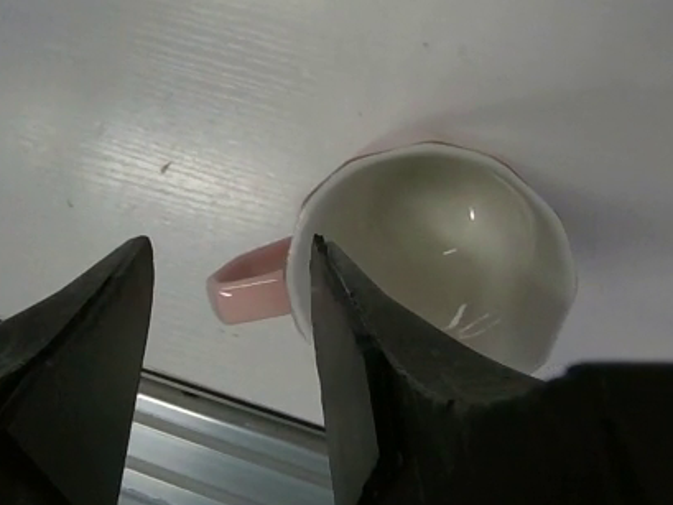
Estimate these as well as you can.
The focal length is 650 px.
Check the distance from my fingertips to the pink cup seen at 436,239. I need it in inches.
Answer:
6.3 in
